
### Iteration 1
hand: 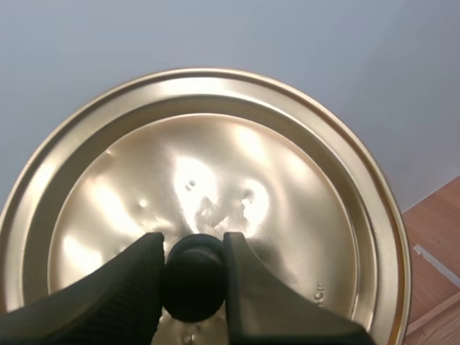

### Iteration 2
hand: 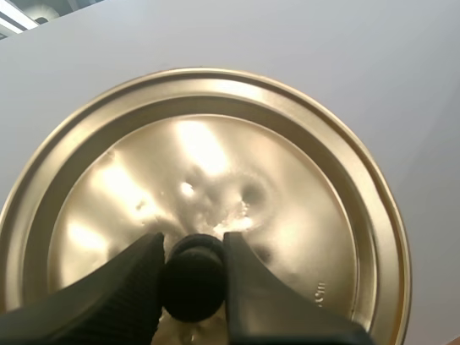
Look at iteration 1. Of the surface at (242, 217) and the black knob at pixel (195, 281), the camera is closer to the black knob at pixel (195, 281).
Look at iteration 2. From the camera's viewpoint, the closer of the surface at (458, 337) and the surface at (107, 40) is the surface at (107, 40).
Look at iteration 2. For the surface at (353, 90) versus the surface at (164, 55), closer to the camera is the surface at (164, 55).
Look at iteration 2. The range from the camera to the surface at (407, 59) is 0.514m.
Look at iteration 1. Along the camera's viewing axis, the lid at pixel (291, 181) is 0.155m out.
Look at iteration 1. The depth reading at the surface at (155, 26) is 0.264m.
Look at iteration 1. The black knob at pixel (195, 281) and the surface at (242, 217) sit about 0.047m from each other.
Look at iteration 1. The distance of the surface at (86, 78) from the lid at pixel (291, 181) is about 0.199m.
